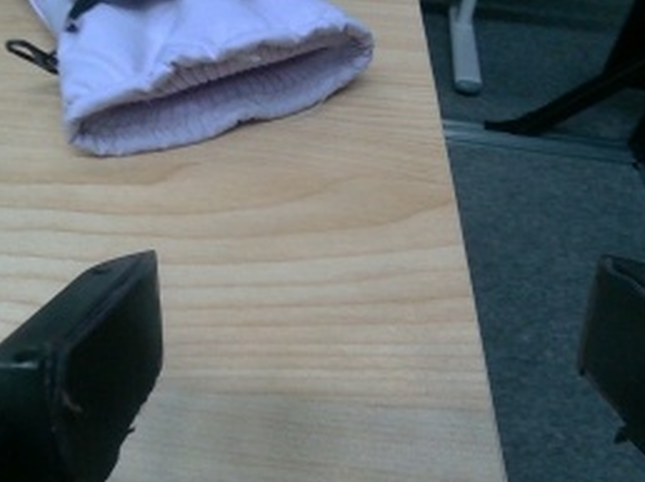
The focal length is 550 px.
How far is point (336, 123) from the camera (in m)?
0.210
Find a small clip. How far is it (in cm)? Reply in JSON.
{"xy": [43, 58], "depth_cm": 20.2}
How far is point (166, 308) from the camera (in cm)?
14.4
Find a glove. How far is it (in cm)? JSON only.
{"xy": [201, 48], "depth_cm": 18.0}
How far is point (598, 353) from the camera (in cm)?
8.9
